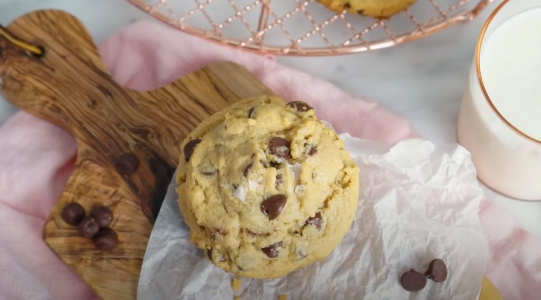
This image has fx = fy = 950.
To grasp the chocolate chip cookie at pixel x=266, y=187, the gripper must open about 85 mm.
